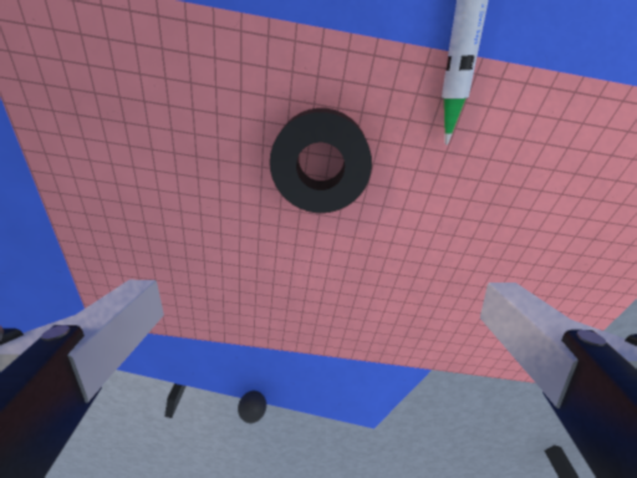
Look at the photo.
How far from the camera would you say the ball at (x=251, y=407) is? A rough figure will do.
Roughly 34 centimetres.
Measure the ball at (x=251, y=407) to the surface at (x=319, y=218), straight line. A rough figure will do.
Roughly 25 centimetres.
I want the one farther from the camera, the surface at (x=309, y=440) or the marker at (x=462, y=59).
The surface at (x=309, y=440).
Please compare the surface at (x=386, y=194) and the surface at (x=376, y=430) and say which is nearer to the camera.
The surface at (x=386, y=194).
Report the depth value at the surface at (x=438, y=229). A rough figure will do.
Roughly 23 centimetres.
